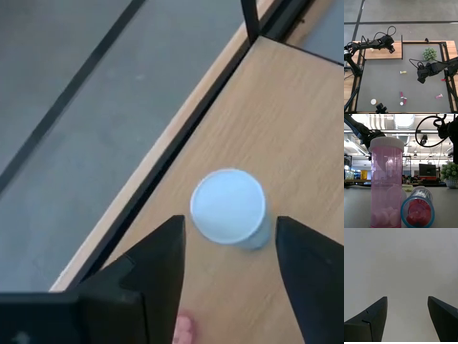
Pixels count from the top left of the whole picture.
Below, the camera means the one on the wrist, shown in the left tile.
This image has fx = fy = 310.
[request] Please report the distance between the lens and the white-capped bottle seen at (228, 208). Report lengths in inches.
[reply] Looks like 4.1 inches.
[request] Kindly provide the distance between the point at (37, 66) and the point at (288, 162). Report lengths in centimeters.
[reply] They're about 175.9 centimeters apart.
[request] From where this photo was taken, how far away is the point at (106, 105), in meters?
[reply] About 1.408 meters from the camera.
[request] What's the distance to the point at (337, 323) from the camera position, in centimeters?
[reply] About 6.3 centimeters.
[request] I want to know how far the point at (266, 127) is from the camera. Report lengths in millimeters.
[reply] 170 millimeters.
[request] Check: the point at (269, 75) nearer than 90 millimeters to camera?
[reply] no
